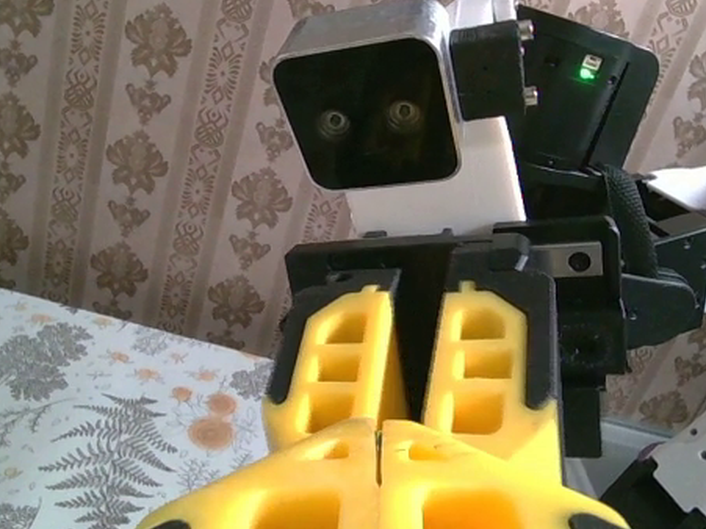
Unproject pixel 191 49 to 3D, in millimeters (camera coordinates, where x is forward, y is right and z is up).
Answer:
(616, -166, 221)

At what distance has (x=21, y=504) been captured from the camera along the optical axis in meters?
0.45

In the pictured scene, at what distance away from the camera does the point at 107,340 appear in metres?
0.64

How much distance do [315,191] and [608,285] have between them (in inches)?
20.78

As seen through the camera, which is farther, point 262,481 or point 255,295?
point 255,295

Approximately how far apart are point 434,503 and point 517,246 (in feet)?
0.31

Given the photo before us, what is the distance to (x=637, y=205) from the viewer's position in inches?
9.41

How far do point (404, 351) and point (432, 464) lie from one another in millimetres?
95

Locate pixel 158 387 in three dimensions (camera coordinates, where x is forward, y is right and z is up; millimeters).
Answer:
(601, -187, -118)

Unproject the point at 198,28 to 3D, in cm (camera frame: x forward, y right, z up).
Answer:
(60.7, -15.7, 23.9)

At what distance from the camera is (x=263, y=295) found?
73.3cm

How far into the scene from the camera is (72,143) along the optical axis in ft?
2.17

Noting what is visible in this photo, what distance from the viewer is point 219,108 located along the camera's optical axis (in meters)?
0.64

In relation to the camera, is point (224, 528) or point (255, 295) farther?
point (255, 295)

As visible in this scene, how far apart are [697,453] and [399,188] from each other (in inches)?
14.34

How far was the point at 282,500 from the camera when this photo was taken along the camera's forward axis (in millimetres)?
73

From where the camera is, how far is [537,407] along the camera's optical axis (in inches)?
4.44

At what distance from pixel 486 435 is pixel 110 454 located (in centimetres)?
47.9

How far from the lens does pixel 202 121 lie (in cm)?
64.7

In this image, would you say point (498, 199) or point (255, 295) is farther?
point (255, 295)

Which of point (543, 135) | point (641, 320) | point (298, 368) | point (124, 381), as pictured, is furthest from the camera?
point (124, 381)

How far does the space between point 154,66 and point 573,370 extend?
576 mm

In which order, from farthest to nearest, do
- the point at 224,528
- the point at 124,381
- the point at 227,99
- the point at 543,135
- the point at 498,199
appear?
the point at 227,99
the point at 124,381
the point at 543,135
the point at 498,199
the point at 224,528
